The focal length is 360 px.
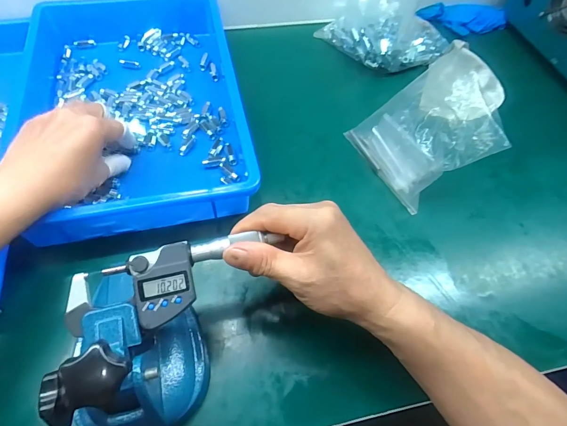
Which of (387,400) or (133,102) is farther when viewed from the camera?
(133,102)

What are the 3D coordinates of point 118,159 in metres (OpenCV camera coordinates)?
(-0.178, -0.057, 0.390)

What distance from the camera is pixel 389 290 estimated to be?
0.273 m

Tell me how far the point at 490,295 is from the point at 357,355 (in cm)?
15.6

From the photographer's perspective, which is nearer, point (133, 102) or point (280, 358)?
point (280, 358)

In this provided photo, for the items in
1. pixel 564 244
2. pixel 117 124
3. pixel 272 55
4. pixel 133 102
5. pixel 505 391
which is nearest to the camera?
pixel 505 391

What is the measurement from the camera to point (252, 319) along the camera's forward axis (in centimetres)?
34.6

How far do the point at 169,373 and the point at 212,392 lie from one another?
0.044m

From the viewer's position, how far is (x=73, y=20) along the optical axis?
509 millimetres

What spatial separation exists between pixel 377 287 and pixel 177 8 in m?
0.498

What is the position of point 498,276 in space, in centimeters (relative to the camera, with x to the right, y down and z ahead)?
(22.5, 6.7, 37.7)

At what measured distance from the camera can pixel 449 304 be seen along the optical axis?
36.3cm

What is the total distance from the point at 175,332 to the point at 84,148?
7.16 inches

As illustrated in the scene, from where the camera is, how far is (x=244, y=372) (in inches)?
12.57

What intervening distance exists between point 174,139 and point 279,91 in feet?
0.604

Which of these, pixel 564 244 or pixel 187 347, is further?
pixel 564 244

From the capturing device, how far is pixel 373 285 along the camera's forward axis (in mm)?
268

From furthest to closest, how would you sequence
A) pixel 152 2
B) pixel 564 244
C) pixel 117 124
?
pixel 152 2 → pixel 564 244 → pixel 117 124

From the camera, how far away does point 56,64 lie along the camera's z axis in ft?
1.647

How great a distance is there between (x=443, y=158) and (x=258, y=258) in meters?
0.246

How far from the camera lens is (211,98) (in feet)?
1.592

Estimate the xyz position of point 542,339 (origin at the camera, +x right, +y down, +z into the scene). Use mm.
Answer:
(246, 120, 343)

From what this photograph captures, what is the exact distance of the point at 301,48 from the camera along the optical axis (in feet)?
1.960
